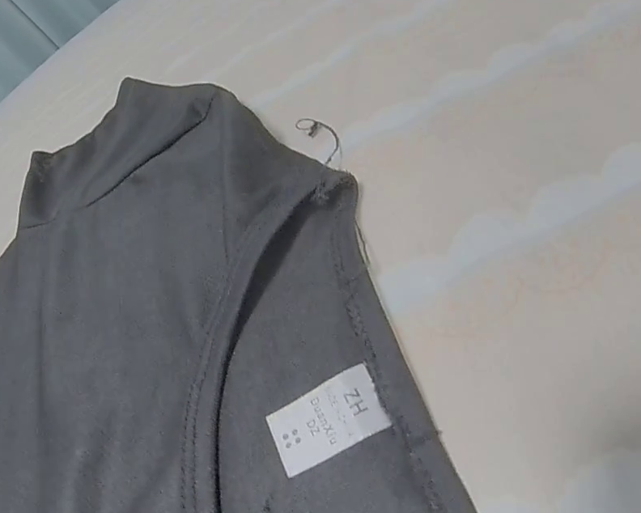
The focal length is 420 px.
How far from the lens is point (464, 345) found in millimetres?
116

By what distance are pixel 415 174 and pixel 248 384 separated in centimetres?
9.8

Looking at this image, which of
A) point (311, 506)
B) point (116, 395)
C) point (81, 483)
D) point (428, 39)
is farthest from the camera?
point (428, 39)

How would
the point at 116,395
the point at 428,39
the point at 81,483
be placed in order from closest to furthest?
the point at 81,483
the point at 116,395
the point at 428,39

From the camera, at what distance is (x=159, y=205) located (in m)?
0.208

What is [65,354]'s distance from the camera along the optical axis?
0.166 metres

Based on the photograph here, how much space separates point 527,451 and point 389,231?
82mm

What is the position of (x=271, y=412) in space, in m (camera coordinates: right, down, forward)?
(-0.013, 0.045, 0.118)

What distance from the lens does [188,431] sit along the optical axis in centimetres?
12.0

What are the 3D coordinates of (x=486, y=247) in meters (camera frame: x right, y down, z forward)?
(0.052, -0.004, 0.133)

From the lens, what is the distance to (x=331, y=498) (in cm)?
9.7

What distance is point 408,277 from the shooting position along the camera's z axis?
13.7 centimetres

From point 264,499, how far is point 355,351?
0.160ft

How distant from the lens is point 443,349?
0.387ft

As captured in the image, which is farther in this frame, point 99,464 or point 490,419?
point 99,464

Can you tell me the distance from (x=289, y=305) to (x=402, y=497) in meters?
0.069

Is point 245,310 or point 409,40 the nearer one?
point 245,310

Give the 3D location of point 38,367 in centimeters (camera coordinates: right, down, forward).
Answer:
(-13.5, 5.2, 16.8)

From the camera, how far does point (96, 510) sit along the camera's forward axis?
11.1cm

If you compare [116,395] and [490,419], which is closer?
[490,419]

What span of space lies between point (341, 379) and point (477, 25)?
19.2 centimetres

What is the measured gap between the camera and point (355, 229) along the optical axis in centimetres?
15.3

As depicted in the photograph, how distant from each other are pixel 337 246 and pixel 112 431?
10.6 centimetres
